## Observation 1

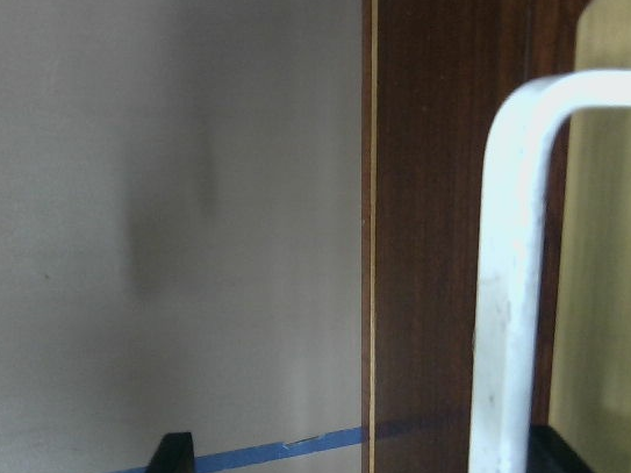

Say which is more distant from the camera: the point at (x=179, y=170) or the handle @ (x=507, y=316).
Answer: point at (x=179, y=170)
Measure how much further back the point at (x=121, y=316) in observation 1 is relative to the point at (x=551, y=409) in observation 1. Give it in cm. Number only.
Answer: 9.4
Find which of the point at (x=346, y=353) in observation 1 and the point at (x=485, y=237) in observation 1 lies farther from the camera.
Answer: point at (x=346, y=353) in observation 1
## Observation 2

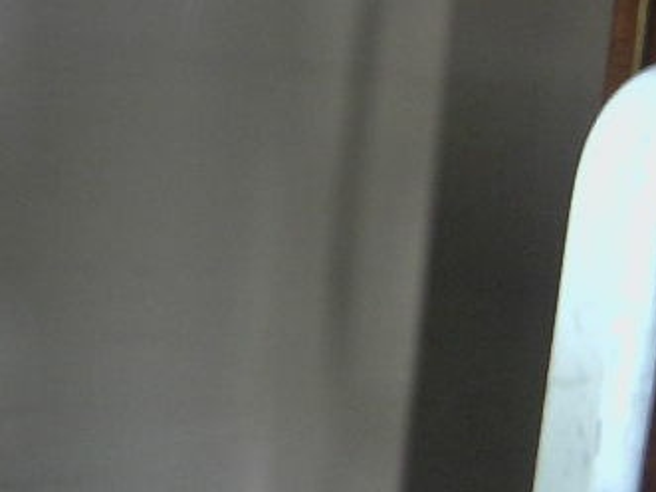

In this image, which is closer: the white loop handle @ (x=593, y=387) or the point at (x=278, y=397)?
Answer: white loop handle @ (x=593, y=387)
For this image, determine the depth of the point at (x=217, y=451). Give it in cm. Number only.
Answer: 27.4
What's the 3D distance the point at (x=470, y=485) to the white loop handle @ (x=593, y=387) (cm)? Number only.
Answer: 18.9
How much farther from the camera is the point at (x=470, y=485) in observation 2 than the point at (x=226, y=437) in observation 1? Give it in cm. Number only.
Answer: 4.4
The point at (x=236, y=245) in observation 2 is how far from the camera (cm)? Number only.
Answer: 26.5
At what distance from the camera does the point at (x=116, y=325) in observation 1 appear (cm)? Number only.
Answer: 24.4
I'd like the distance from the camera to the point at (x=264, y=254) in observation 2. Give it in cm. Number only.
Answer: 26.9
